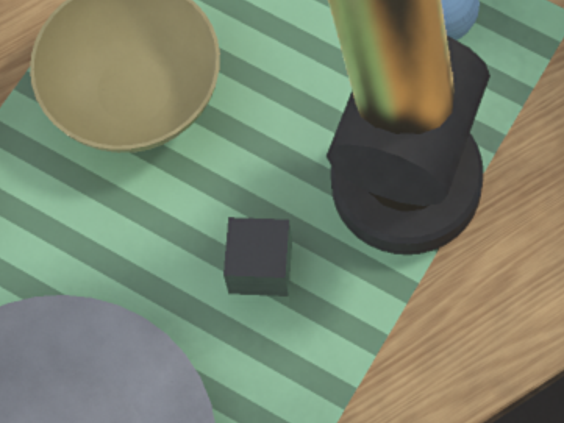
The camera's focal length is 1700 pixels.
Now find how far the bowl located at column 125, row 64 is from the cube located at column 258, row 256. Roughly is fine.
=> 0.2m
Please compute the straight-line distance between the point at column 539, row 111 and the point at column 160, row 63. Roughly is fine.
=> 0.3m
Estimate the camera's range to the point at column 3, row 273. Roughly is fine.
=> 1.4m
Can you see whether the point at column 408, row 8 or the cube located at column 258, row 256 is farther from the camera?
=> the cube located at column 258, row 256
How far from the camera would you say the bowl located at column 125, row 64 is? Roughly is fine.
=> 1.4m
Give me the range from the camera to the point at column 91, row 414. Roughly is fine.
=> 1.3m
